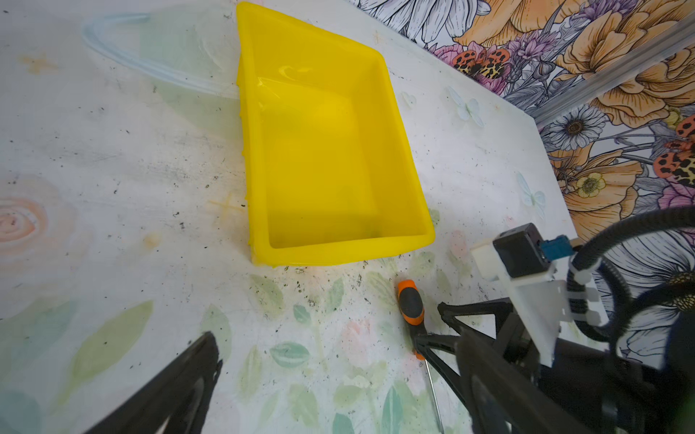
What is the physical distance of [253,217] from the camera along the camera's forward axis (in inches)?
6.91

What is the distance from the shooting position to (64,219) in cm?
18.2

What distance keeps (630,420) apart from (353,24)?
0.560m

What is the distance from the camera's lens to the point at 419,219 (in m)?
0.255

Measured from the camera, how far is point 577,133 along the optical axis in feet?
2.264

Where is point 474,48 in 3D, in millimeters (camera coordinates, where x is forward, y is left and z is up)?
(586, -325, 362)

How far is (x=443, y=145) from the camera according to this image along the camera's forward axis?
0.455m

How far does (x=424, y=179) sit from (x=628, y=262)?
585 millimetres

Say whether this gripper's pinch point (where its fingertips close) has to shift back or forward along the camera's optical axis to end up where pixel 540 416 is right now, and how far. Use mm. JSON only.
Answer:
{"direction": "back", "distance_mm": 35}

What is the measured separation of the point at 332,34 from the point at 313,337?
12.29 inches

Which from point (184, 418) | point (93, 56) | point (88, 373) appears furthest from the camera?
point (93, 56)

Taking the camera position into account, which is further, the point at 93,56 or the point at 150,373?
the point at 93,56

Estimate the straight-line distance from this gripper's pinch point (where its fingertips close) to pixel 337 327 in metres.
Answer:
0.167

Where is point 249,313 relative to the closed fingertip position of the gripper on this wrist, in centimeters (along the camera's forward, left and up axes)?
(12.3, 7.9, -3.5)

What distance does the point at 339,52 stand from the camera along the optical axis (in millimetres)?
297

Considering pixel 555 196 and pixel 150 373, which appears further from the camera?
pixel 555 196

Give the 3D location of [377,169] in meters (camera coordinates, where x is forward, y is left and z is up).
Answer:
(0.317, -0.050, 0.049)

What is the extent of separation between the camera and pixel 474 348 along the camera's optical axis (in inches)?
3.39

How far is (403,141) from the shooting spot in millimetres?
281

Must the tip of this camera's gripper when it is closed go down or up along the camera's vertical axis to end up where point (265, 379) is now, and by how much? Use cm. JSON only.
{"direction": "down", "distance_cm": 8.4}

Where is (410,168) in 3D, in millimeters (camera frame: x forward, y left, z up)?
(272, -79, 42)

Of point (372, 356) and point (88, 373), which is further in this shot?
point (372, 356)

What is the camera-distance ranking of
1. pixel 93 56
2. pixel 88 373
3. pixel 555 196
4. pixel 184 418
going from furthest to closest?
1. pixel 555 196
2. pixel 93 56
3. pixel 88 373
4. pixel 184 418

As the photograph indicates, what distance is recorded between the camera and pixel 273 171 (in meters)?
0.271

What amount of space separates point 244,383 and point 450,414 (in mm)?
233

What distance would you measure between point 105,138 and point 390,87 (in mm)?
296

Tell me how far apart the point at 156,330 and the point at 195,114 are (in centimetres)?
19.2
